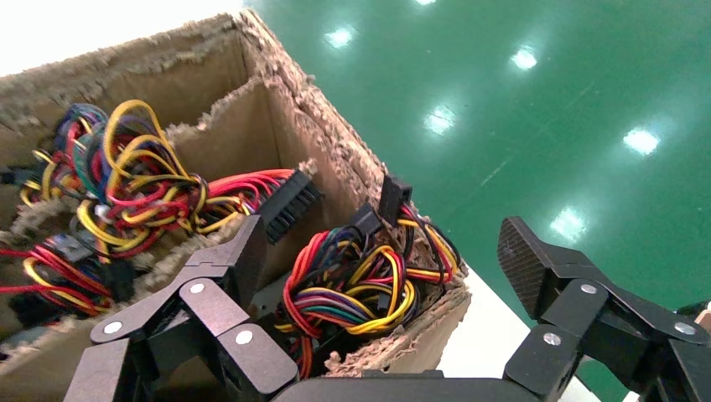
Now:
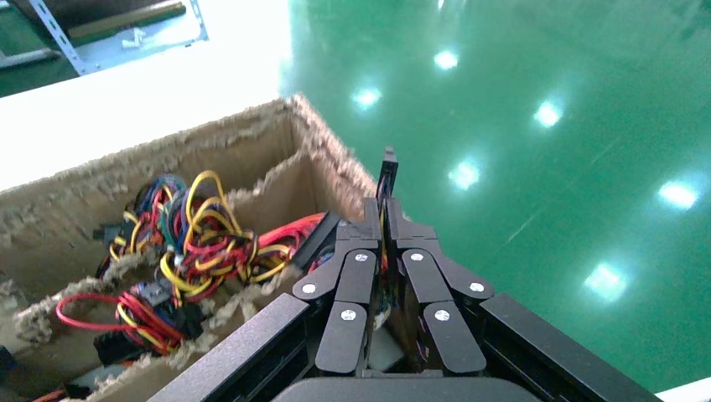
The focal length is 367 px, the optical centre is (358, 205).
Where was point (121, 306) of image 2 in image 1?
[32, 263]
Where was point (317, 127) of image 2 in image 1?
[271, 50]
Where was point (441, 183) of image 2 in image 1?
[416, 127]
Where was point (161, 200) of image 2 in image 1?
[78, 136]
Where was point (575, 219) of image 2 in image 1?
[547, 163]
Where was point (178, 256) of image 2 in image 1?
[101, 206]
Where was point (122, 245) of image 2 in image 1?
[38, 190]
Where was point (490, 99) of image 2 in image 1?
[468, 38]
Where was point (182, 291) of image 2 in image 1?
[110, 244]
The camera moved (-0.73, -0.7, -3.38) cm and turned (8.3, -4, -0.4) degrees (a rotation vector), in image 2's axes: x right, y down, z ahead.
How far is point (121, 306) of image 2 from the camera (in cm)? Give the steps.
Same point in image 1: (32, 263)
Lens distortion: small
Without the rotation = (32, 263) rotated by (-8.3, 4, 0.4) degrees = (65, 312)
Disparity in x = 65 − 121 = -56 px
Pixels from centre = 65 − 358 = -293 px
Depth = (focal length × move right − pixels from centre × move ahead) ÷ disparity = (367 × (-0.73) − (-293) × (-3.38)) ÷ (-56) = (-267.91 − 990.34) ÷ (-56) = -1258.25 ÷ (-56) = 22.5 cm
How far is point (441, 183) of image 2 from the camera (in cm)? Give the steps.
Same point in image 1: (416, 127)
Lens distortion: small
Without the rotation = (416, 127) rotated by (-8.3, 4, 0.4) degrees = (442, 181)
Disparity in y = 181 − 183 = -2 px, too small to triangulate
Estimated depth ≈ 158.3 cm
